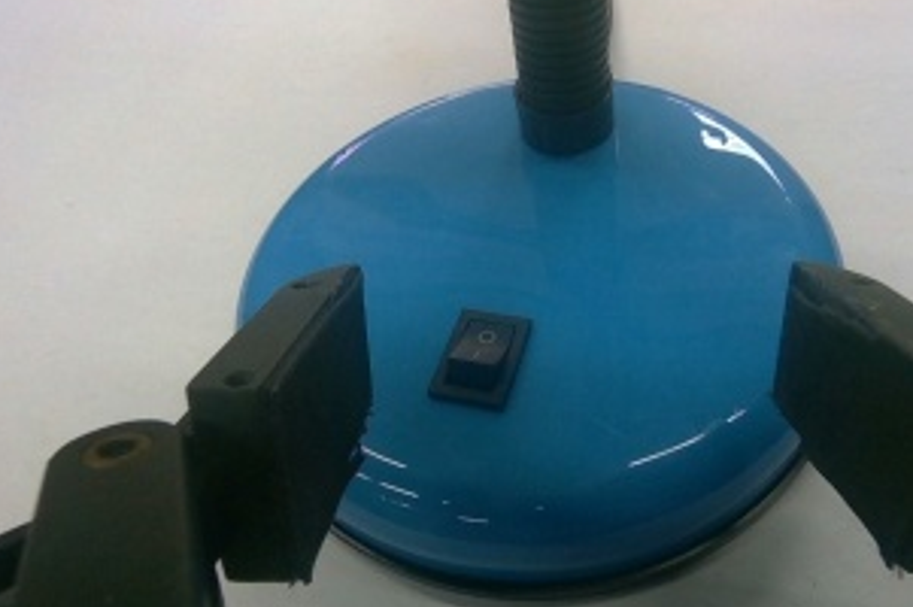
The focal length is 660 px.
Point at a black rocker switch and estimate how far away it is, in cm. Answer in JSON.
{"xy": [471, 380], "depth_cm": 12.5}
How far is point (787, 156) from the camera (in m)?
0.197
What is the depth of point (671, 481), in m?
0.117
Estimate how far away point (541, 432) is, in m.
0.121
